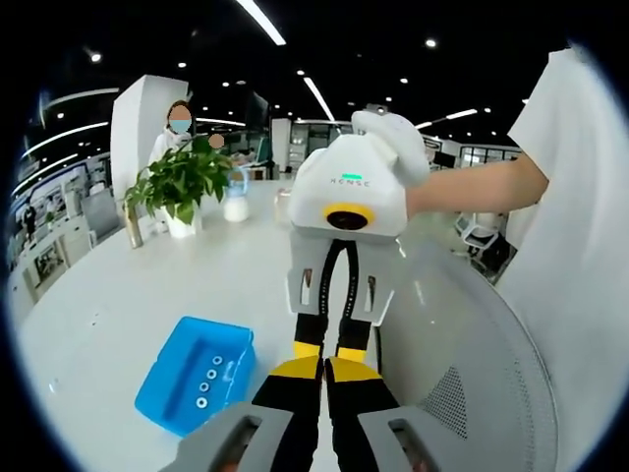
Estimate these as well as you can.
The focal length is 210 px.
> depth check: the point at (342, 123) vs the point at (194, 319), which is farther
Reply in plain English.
Comparing the point at (342, 123) with the point at (194, 319), the object at greater depth is the point at (342, 123).
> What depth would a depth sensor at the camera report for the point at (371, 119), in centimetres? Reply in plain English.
The depth of the point at (371, 119) is 10.0 cm.
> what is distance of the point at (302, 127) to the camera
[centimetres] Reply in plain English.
The camera is separated from the point at (302, 127) by 484.1 cm.
